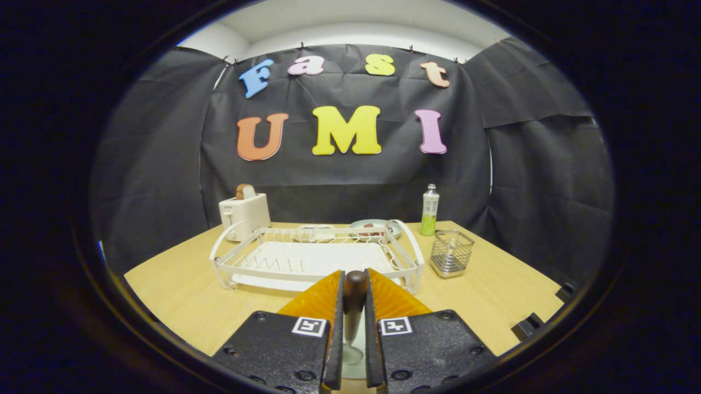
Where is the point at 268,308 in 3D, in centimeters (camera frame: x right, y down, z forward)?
(-15.8, 22.1, 23.0)

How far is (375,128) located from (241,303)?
3.131ft

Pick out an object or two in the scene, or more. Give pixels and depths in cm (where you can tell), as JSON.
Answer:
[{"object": "wire basket", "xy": [450, 253]}, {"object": "wooden table", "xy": [180, 295]}, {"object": "bottle", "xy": [429, 210], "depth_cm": 60.6}, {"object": "white toaster", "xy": [244, 215], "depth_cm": 49.7}, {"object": "white dish rack", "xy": [240, 262], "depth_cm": 35.9}, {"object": "spoon", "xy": [354, 306]}]

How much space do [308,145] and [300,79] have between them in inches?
20.39

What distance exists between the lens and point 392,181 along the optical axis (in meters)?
0.873

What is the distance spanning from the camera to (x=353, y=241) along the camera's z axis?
22.66 inches

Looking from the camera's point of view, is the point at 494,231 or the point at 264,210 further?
the point at 494,231

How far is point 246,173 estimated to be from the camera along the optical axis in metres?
0.805

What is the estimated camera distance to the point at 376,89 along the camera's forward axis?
2.628 feet

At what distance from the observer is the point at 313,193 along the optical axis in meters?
0.860

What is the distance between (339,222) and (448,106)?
1.015 metres

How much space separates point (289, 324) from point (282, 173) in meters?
0.878

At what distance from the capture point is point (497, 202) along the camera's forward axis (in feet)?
2.674

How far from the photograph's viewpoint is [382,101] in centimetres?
81.5

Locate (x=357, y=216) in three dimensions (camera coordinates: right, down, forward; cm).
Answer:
(0.9, 9.0, 89.4)

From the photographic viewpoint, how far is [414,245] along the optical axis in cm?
31.4

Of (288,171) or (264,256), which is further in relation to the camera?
(288,171)

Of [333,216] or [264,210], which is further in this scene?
[333,216]
